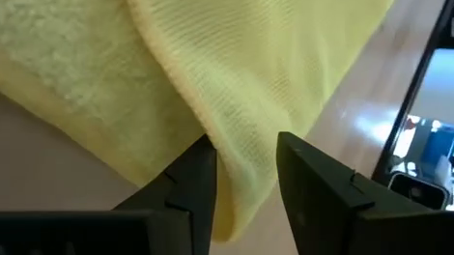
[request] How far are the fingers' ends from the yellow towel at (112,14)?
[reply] ~2.4 in
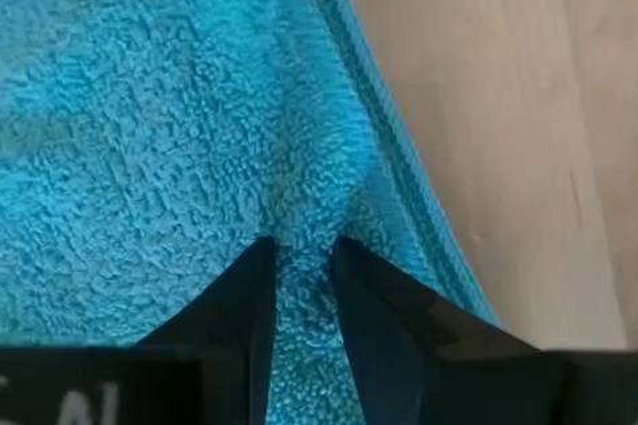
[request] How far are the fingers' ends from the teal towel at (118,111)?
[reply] ~2.4 in
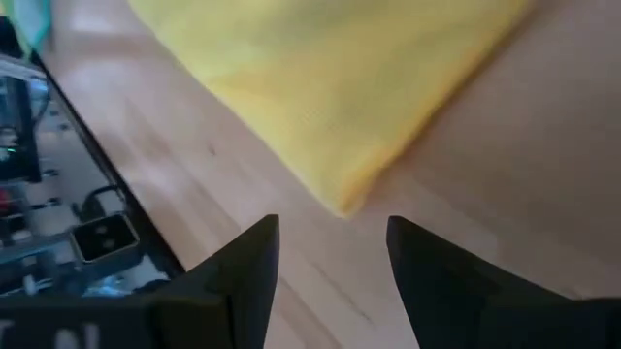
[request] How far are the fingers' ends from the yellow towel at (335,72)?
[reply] ~2.4 in
